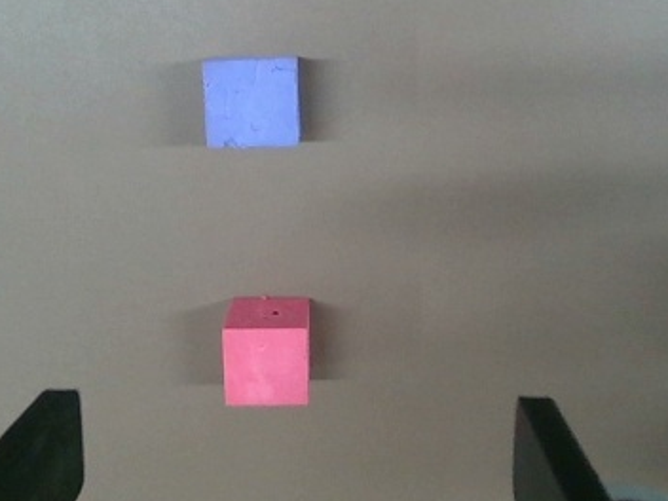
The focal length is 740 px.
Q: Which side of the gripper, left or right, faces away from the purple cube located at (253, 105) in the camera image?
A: right
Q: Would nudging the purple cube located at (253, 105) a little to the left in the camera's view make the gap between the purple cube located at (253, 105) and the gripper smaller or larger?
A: larger
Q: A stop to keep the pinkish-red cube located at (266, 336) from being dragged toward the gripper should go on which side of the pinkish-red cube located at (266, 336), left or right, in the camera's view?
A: right
